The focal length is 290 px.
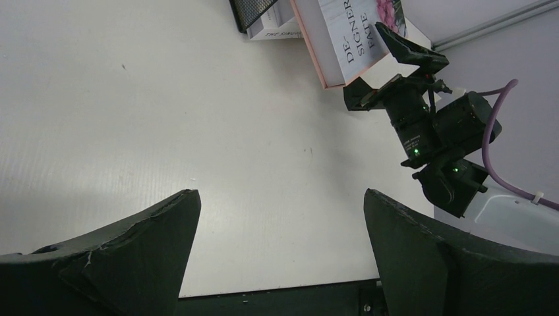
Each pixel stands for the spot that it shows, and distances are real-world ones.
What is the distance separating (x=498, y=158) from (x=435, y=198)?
1.636 feet

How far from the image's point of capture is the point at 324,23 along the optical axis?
1.152ft

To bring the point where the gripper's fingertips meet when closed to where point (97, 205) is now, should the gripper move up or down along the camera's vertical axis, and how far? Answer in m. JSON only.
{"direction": "down", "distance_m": 0.028}

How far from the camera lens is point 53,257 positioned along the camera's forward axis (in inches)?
2.50

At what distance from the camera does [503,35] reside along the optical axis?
78.2cm

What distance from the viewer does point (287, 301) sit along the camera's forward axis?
45.8 centimetres

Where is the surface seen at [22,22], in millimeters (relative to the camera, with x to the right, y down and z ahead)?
(-262, -146, 287)

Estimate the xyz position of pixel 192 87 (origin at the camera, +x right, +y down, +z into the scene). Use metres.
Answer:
(-0.120, -0.107, 0.392)

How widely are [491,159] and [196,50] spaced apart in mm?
797

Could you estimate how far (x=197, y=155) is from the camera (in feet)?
1.27

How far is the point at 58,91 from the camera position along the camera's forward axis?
30.0 cm

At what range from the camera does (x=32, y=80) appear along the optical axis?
11.31 inches

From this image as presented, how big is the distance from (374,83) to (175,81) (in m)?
0.48

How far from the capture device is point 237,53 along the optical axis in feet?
1.46

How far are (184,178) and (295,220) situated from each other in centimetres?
20.5

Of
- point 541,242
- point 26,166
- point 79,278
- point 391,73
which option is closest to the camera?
point 79,278

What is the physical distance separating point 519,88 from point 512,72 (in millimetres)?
50

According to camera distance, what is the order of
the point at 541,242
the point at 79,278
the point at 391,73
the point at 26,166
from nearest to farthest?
the point at 79,278 < the point at 26,166 < the point at 541,242 < the point at 391,73

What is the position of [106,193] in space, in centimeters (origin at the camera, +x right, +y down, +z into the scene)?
(-19.4, 3.3, 31.8)

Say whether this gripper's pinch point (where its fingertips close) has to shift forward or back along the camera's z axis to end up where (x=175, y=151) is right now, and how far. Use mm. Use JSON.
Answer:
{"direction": "forward", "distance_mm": 220}

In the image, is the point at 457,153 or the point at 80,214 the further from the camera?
the point at 457,153

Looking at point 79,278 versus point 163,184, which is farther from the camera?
point 163,184

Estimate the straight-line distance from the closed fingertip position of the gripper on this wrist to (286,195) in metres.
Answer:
0.33

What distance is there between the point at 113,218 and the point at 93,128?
4.07 inches

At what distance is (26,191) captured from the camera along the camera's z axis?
27.6cm

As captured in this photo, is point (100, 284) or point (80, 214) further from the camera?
point (80, 214)

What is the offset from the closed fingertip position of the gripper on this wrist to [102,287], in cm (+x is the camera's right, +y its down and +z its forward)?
(-4.3, 1.3, -7.8)
